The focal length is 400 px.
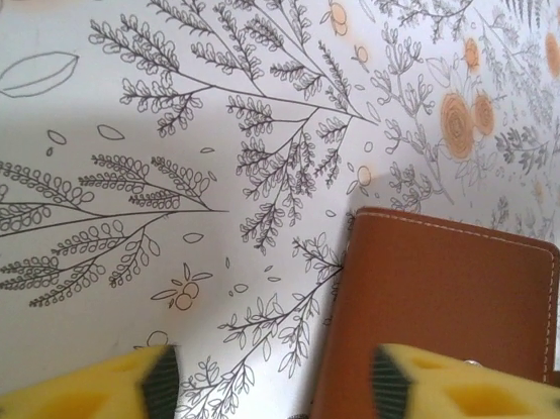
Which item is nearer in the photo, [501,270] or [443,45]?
[501,270]

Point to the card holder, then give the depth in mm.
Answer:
[437,318], 138 mm

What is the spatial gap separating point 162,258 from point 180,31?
0.225 feet

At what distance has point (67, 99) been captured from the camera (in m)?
0.097

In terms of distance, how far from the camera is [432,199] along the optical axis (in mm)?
209

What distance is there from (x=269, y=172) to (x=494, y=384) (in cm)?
9.1

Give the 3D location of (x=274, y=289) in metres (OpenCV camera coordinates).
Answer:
(-0.002, 0.028, 0.136)

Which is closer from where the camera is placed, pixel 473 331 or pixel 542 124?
pixel 473 331

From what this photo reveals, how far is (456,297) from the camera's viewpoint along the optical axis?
13.9 centimetres

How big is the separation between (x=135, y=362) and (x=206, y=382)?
4.3cm

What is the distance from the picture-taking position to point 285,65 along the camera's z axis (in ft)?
0.481

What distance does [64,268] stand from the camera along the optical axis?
9.3cm

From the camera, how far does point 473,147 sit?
0.246 meters

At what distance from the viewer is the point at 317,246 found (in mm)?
151

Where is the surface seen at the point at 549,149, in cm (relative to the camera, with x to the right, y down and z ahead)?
(23.2, -5.1, 34.5)

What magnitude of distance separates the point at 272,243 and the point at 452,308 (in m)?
0.067

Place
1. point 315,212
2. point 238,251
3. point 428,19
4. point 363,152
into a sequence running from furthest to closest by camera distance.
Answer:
point 428,19
point 363,152
point 315,212
point 238,251

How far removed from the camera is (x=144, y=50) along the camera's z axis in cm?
11.1
